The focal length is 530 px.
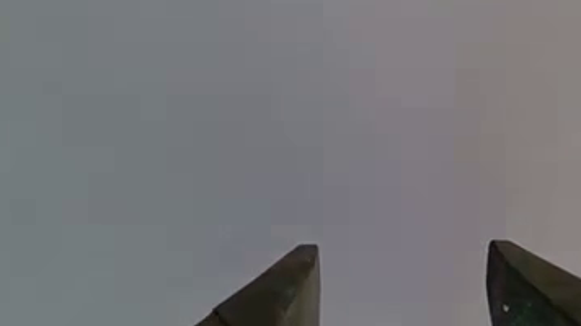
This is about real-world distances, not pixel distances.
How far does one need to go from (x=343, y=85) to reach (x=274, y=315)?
0.324 ft

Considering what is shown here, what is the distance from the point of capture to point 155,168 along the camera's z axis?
0.16 metres

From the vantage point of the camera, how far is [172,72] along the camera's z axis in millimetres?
161

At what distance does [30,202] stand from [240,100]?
69 millimetres

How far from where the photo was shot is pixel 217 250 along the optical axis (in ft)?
0.53

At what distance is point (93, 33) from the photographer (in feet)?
0.53

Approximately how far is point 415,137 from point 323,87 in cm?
3.2

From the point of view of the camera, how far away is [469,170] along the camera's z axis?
158 millimetres

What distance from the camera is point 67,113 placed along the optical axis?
0.16 meters

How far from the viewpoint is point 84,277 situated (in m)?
0.17

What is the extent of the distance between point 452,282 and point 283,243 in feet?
0.18

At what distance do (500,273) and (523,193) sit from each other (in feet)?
0.23

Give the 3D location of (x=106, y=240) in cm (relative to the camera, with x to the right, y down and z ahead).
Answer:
(-5.4, 2.3, 16.4)

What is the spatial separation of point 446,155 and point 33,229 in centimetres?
12.6

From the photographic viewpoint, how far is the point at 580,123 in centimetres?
15.5

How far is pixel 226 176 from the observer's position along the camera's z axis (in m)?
0.16

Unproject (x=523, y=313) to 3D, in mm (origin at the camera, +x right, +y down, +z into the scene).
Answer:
(39, 25, 84)

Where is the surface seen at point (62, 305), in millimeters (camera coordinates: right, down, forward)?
(-68, 43, 166)
